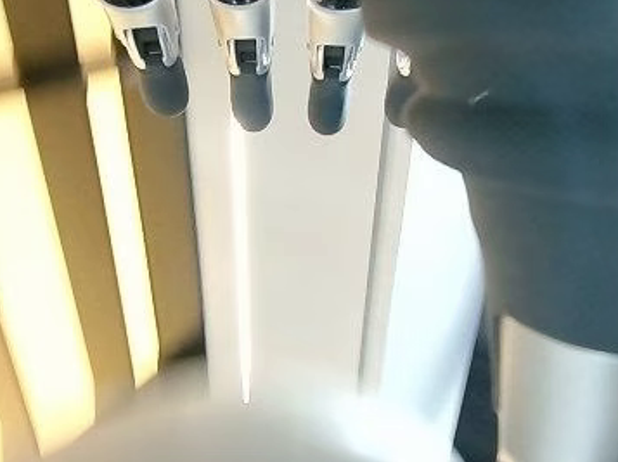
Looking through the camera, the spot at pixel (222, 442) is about 18.1 centimetres away.
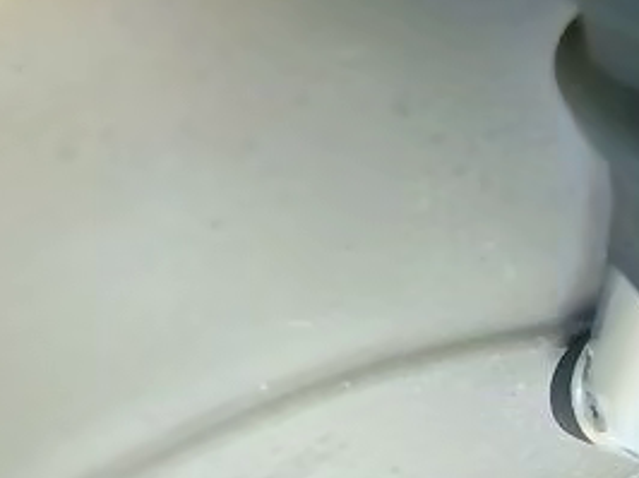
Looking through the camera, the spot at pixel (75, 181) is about 7.8 centimetres away.
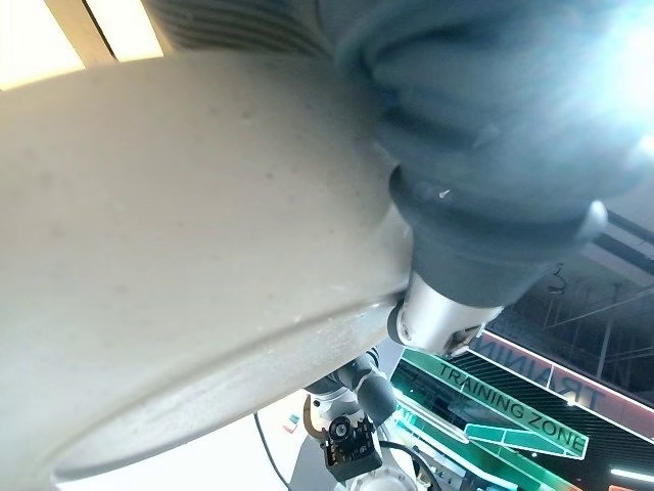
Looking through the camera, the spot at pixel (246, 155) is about 8.2 centimetres away.
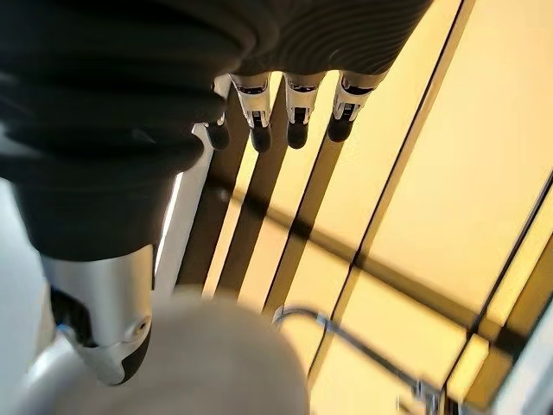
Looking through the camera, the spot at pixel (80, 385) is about 15.7 centimetres away.
